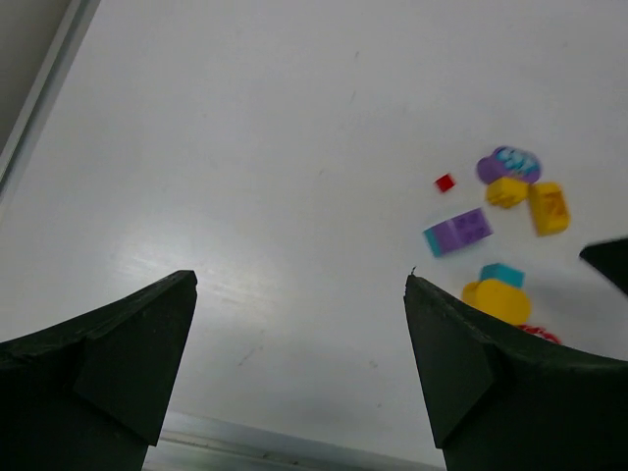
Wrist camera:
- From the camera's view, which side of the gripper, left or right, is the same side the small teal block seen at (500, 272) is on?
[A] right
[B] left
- [A] right
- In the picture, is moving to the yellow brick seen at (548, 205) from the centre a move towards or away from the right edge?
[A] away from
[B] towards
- [B] towards
